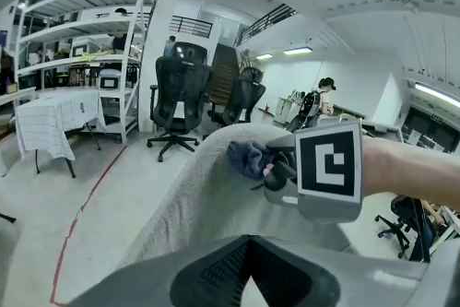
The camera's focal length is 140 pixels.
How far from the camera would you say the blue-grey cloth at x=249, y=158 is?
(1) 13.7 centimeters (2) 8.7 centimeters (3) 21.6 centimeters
(3)
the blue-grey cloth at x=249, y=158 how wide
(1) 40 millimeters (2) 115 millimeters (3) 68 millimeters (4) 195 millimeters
(3)
